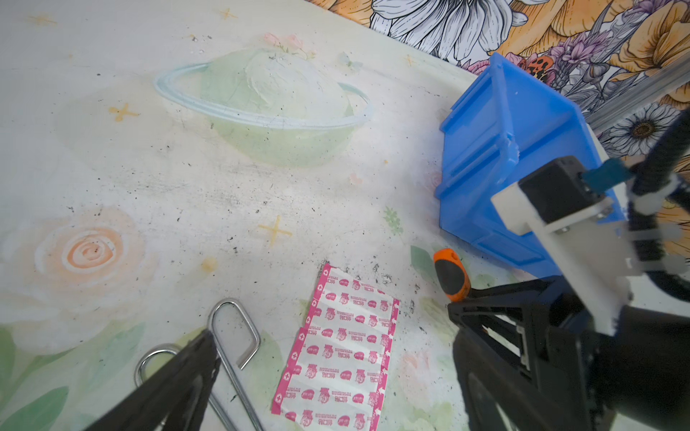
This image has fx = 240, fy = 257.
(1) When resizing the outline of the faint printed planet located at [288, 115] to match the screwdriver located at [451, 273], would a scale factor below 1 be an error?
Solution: no
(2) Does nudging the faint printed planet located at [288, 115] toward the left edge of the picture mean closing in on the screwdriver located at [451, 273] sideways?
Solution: no
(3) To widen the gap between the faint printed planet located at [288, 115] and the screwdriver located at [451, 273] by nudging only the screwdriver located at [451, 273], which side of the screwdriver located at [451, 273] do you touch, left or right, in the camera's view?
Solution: left
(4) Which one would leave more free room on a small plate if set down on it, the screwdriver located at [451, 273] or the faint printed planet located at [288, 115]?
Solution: the screwdriver
